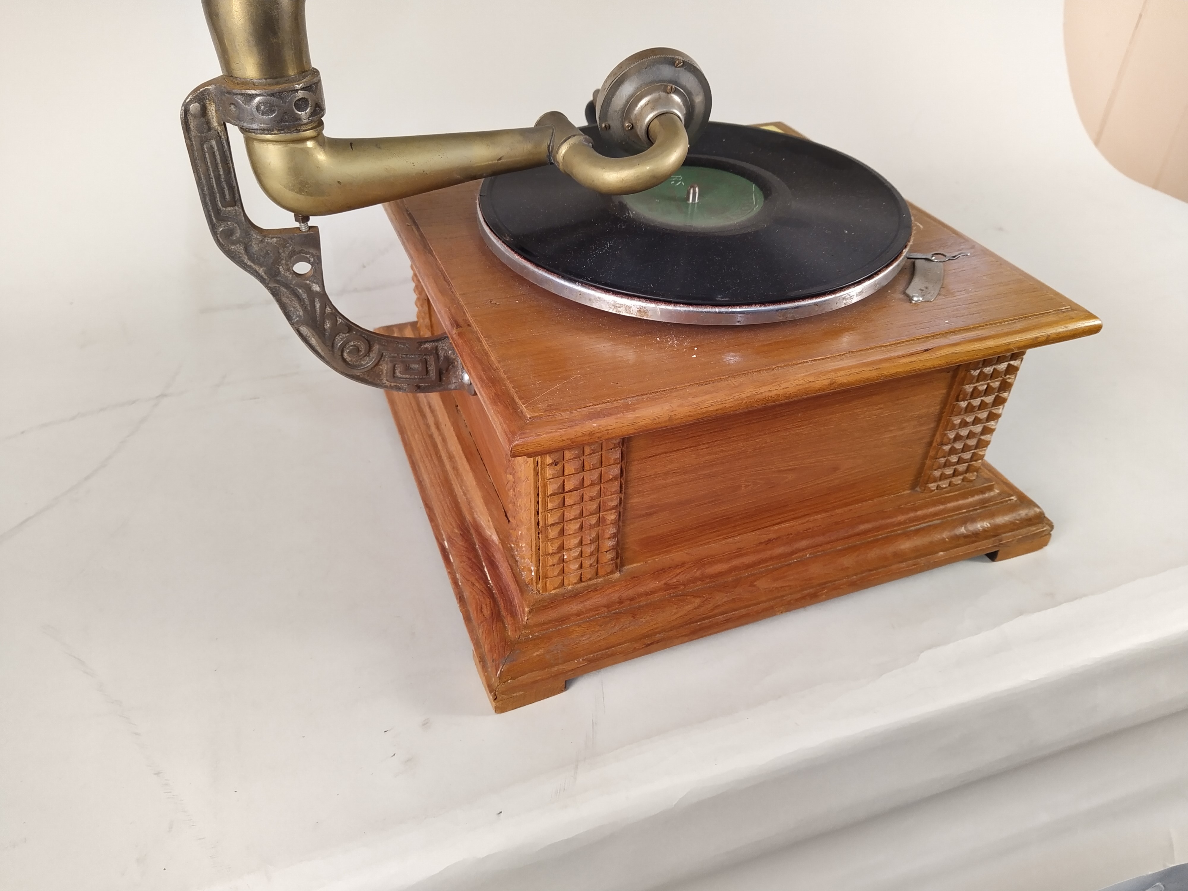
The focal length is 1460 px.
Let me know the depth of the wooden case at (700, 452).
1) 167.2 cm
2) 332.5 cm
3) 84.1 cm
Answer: 3
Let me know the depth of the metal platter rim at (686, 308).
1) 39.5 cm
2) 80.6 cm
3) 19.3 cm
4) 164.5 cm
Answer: 2
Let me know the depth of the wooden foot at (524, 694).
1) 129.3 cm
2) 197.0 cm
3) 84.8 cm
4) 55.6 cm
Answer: 3
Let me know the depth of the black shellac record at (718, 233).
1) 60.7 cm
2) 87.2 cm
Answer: 2
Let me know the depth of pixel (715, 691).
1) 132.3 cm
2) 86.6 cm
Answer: 2
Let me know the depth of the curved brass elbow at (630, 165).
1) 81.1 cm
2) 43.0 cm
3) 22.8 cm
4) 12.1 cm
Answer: 1
